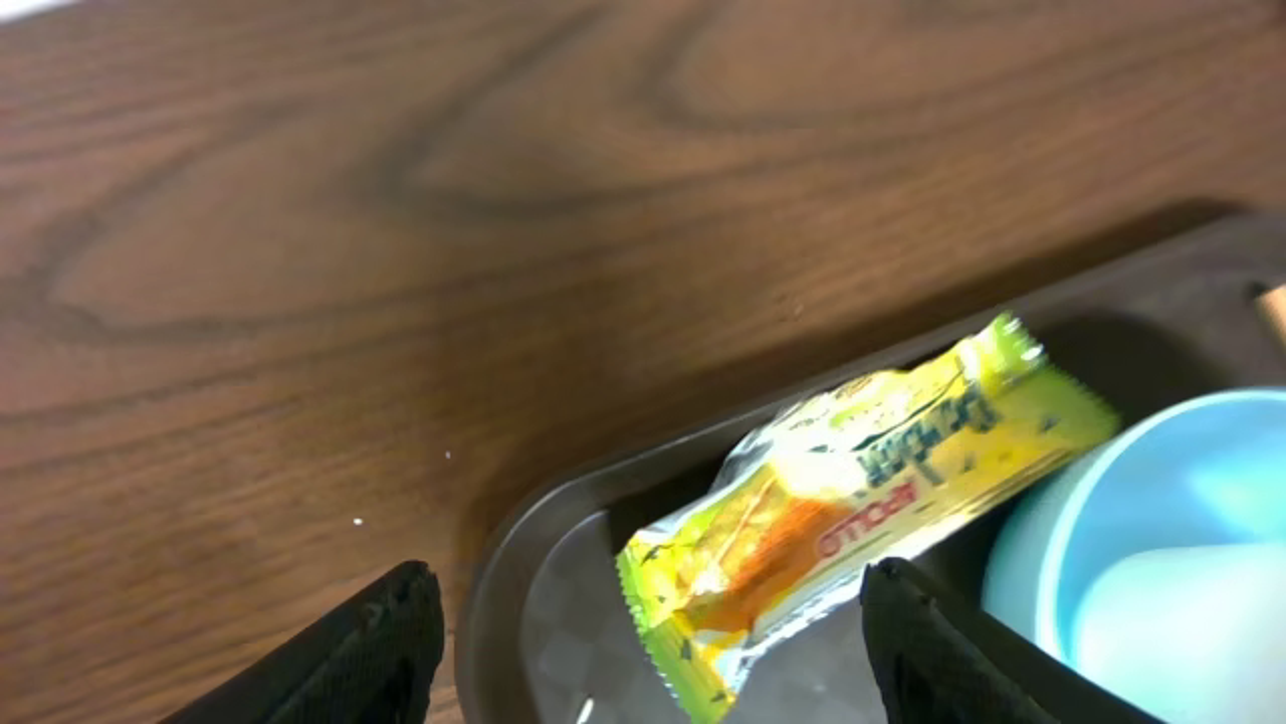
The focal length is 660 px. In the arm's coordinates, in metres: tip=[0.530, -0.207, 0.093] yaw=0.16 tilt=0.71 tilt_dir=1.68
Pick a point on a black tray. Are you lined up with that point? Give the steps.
Black tray: pixel (1150, 324)
Where the gripper would land if lowered straight down: (628, 566)
Error right in the image ~ 0.164 m
Error up in the image ~ 0.073 m
Image right, in the arm's axes = (cos(yaw), sin(yaw)) = (cos(0.16), sin(0.16)) = (0.987, 0.159)
Image up, in the arm's axes = (-sin(yaw), cos(yaw)) = (-0.159, 0.987)
Move = error right * image right + error up * image up = 0.164 * (0.987, 0.159) + 0.073 * (-0.159, 0.987) = (0.150, 0.098) m
Target = tip + move = (0.530, -0.207) + (0.150, 0.098) = (0.680, -0.109) m
Distance to move = sqrt(0.150**2 + 0.098**2) = 0.179 m
Lined up (within 0.02 m)? 0.179 >= 0.02, so no
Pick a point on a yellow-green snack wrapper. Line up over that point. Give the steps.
Yellow-green snack wrapper: pixel (899, 453)
Where the gripper would land if lowered straight down: (628, 566)
Error right in the image ~ 0.075 m
Error up in the image ~ 0.030 m
Image right, in the arm's axes = (cos(yaw), sin(yaw)) = (cos(0.16), sin(0.16)) = (0.987, 0.159)
Image up, in the arm's axes = (-sin(yaw), cos(yaw)) = (-0.159, 0.987)
Move = error right * image right + error up * image up = 0.075 * (0.987, 0.159) + 0.030 * (-0.159, 0.987) = (0.069, 0.042) m
Target = tip + move = (0.530, -0.207) + (0.069, 0.042) = (0.599, -0.165) m
Distance to move = sqrt(0.069**2 + 0.042**2) = 0.081 m
Lined up to begin with (within 0.02 m)? 0.081 >= 0.02, so no
